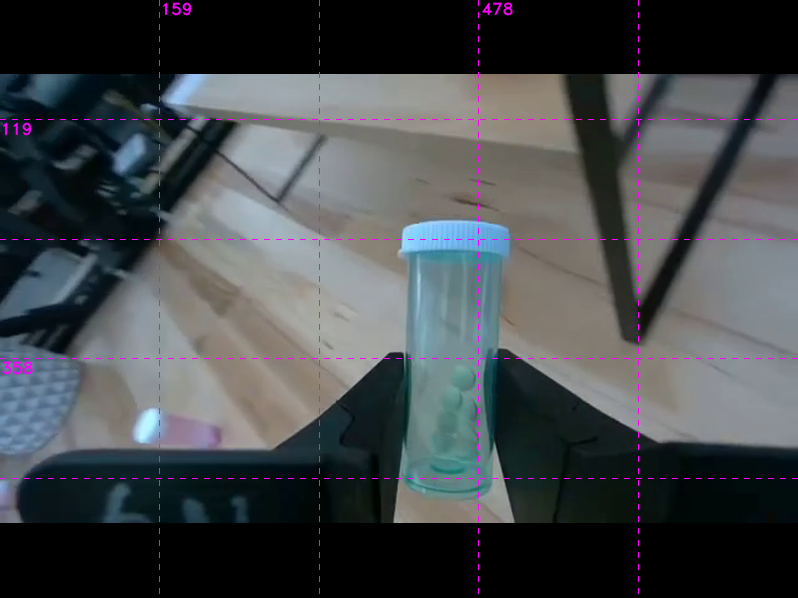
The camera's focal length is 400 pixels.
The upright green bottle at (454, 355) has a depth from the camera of 0.094 metres.
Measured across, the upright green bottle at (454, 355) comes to 0.022 metres.
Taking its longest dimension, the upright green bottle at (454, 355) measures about 0.064 metres.
